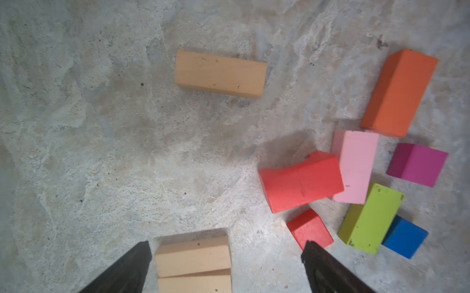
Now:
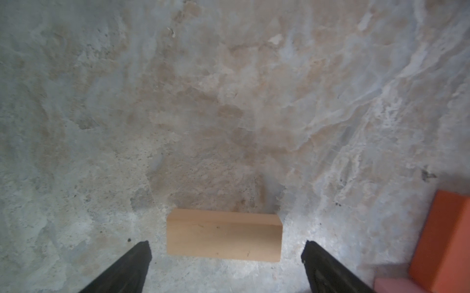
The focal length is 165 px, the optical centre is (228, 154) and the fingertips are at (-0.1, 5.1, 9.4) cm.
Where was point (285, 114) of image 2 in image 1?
out of view
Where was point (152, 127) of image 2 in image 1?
out of view
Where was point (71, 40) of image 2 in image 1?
out of view
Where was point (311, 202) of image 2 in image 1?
[291, 60]
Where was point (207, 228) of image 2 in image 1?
[208, 61]
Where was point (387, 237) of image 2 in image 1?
[347, 95]
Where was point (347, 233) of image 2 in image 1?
[317, 90]
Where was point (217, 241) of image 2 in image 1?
[215, 73]
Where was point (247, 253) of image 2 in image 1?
[238, 86]
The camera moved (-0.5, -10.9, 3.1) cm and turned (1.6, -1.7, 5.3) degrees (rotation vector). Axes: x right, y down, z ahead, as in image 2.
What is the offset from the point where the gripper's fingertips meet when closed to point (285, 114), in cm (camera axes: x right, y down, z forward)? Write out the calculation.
In image 1: out of view, so can't triangulate
Estimated depth: about 10.8 cm
Right of the camera = (x - centre x) * depth / focal length = (285 - 228) * 10.8 / 165 = 3.7 cm
Down from the camera = (y - centre y) * depth / focal length = (114 - 154) * 10.8 / 165 = -2.6 cm
From the fingertips = (right, down, depth) - fingertips = (3.7, -2.6, 10.8) - (-0.1, 5.1, 9.4) = (3.8, -7.7, 1.4) cm
Would the fingertips close on that exact spot? no
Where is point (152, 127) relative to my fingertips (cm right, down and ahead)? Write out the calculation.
In image 1: out of view, so can't triangulate
Estimated depth: about 11.3 cm
Right of the camera = (x - centre x) * depth / focal length = (152 - 228) * 11.3 / 165 = -5.2 cm
Down from the camera = (y - centre y) * depth / focal length = (127 - 154) * 11.3 / 165 = -1.8 cm
From the fingertips = (right, down, depth) - fingertips = (-5.2, -1.8, 11.3) - (-0.1, 5.1, 9.4) = (-5.1, -6.9, 1.9) cm
Would the fingertips close on that exact spot? no
